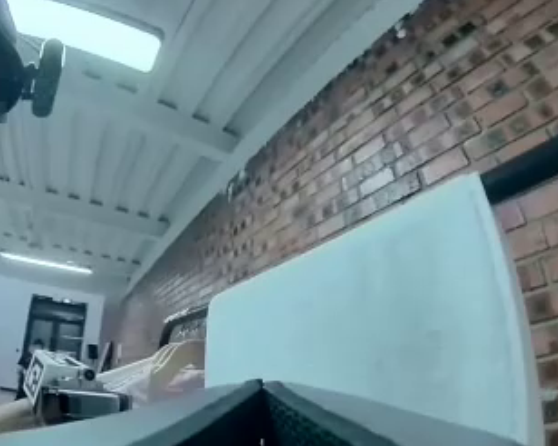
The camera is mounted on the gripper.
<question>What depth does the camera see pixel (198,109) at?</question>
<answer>Depth: 168.5 cm.</answer>
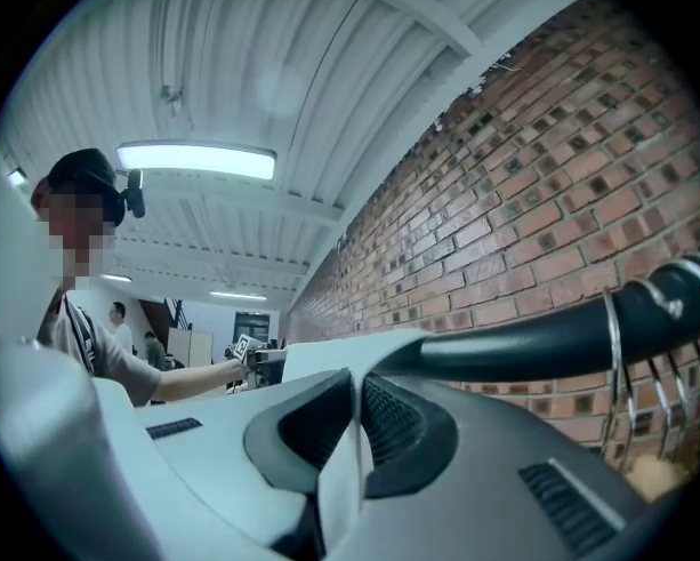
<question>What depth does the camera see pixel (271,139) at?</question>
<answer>Depth: 102.5 cm.</answer>
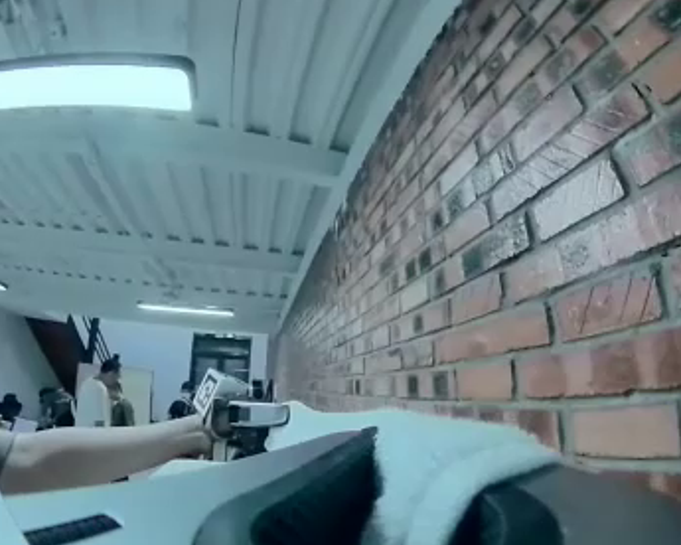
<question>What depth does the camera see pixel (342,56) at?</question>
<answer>Depth: 112.3 cm.</answer>
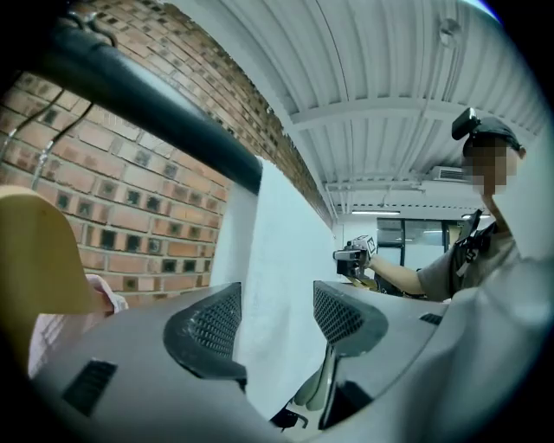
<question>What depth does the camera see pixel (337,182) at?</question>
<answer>Depth: 255.0 cm.</answer>
